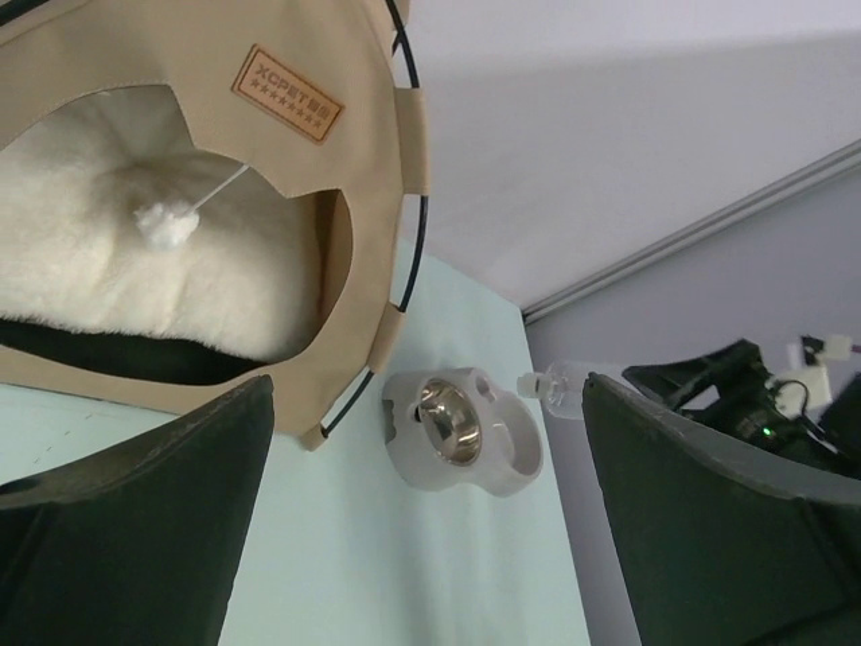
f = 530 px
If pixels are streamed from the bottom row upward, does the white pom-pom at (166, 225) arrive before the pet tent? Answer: yes
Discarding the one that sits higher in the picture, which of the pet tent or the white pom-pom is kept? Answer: the white pom-pom
